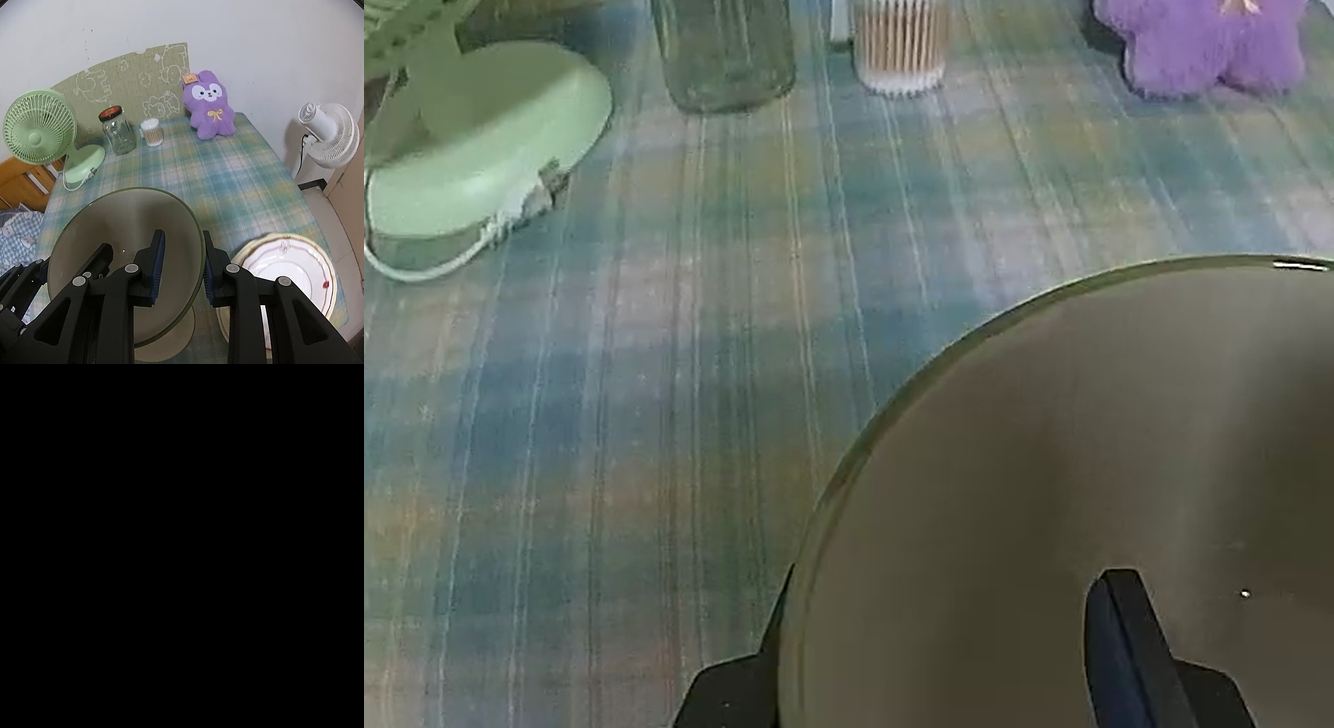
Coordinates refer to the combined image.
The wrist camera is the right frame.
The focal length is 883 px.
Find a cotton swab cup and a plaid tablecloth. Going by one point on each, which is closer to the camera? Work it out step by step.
Cotton swab cup: pixel (902, 20), depth ≈ 44.8 cm
Plaid tablecloth: pixel (665, 364), depth ≈ 36.3 cm
Comparison: 36.3 < 44.8
Closer: plaid tablecloth
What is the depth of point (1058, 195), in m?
0.437
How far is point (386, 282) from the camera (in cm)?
39.0
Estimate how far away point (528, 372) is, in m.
0.357
